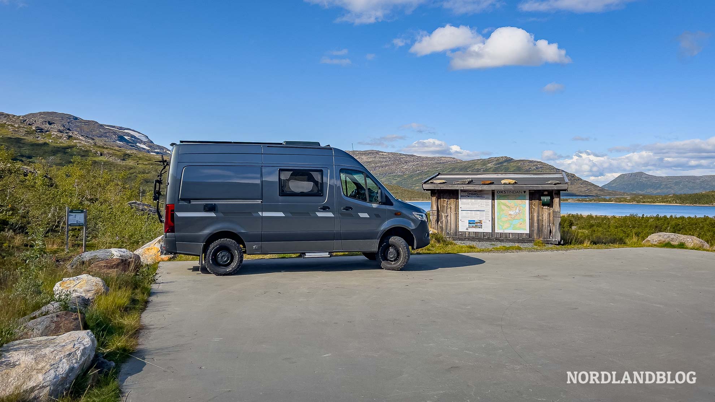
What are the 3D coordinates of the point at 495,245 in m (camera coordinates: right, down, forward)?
(5.03, 1.61, 17.67)

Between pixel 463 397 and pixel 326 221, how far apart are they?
7055mm

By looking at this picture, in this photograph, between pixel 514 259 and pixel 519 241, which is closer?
pixel 514 259

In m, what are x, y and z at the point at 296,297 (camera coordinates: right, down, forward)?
(-1.01, 1.61, 8.04)

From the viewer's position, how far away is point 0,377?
11.6 ft

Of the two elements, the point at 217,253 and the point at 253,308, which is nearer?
the point at 253,308

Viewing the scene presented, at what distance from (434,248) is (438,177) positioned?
15.3ft

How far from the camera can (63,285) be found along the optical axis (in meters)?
7.00

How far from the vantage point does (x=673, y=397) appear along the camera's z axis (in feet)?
13.2

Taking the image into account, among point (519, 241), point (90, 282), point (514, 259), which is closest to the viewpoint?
point (90, 282)

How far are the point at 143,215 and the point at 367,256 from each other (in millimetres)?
13452

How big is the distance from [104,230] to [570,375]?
1847 centimetres

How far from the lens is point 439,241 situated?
1800 centimetres

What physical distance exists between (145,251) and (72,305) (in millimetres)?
7710

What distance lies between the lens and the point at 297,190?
10695 mm

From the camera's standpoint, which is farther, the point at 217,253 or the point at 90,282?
the point at 217,253

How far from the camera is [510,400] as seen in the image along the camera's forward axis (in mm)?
3936

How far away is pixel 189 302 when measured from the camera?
771 centimetres

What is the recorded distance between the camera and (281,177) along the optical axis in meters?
10.6

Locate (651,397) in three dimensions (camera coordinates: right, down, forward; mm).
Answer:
(2450, 1635, 4039)

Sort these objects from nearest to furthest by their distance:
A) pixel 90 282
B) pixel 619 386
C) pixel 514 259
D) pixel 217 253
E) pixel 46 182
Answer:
pixel 619 386
pixel 90 282
pixel 217 253
pixel 514 259
pixel 46 182

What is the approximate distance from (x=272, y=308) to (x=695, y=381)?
17.1 feet

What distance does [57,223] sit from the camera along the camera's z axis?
2183 cm
